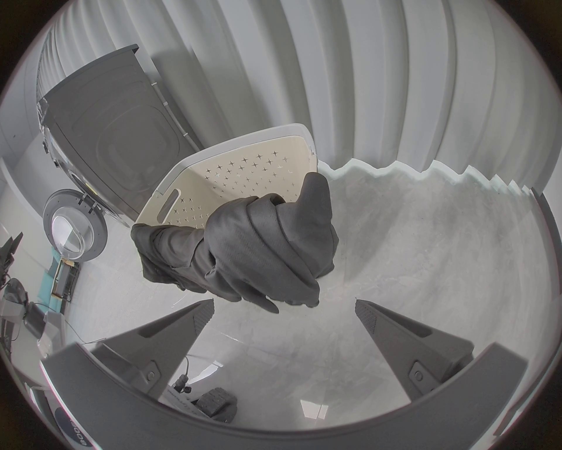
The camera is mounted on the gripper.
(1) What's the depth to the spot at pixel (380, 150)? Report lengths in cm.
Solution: 52.7
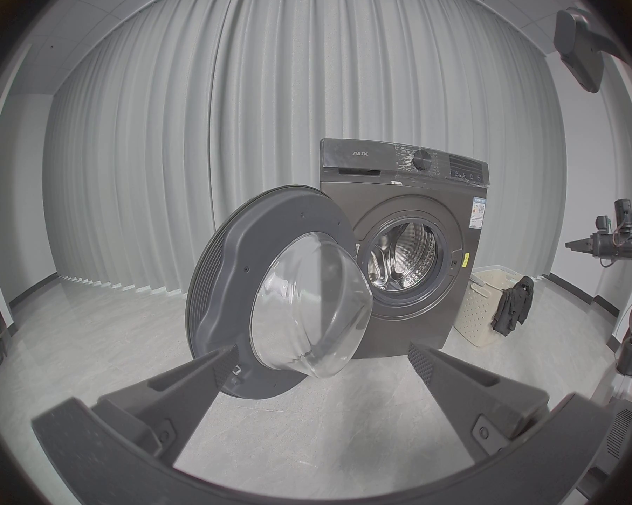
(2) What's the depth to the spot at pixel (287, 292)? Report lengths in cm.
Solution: 26.5
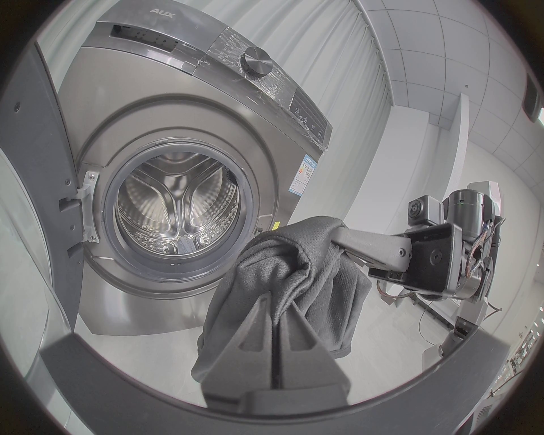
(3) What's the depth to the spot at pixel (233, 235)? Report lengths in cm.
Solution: 40.2
